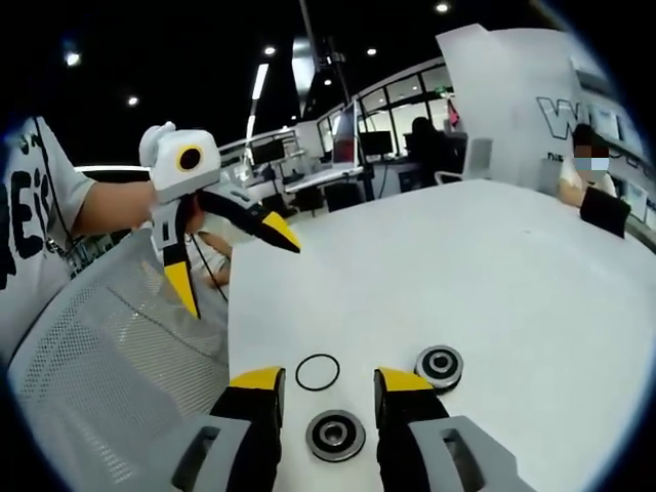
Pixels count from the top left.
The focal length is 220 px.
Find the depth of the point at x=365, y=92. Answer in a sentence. That's 3.128m.
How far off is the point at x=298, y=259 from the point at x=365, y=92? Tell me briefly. About 4.253m.
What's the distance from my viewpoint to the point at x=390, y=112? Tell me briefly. About 3.145m.
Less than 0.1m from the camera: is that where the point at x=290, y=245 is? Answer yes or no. No.
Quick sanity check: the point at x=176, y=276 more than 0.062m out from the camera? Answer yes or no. Yes.
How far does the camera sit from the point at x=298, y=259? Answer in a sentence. The point at x=298, y=259 sits about 0.418m away.
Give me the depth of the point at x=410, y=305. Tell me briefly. Maybe 0.244m.
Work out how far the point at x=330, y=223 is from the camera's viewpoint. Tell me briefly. Estimated at 0.584m.
